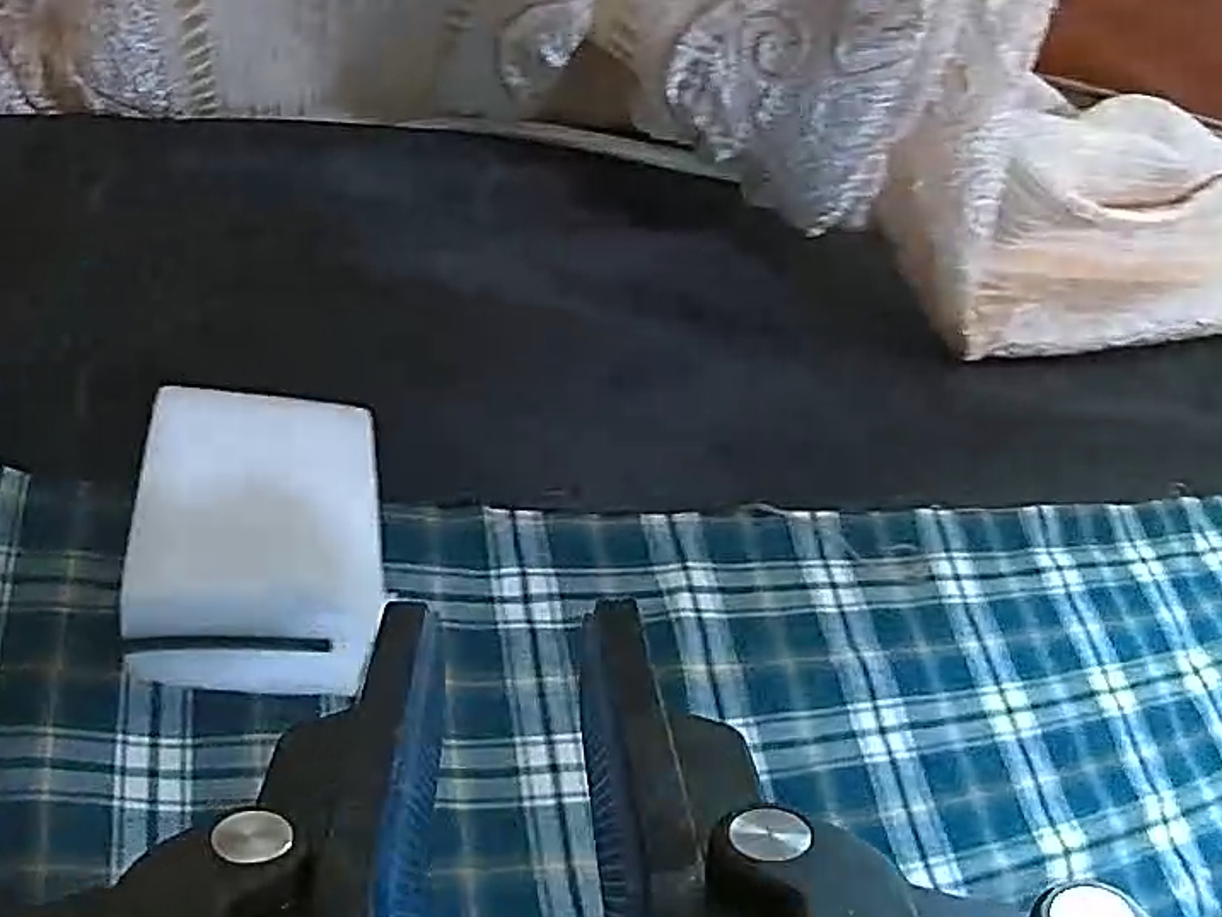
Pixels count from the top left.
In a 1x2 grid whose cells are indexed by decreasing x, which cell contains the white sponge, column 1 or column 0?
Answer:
column 1
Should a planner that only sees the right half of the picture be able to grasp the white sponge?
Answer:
no
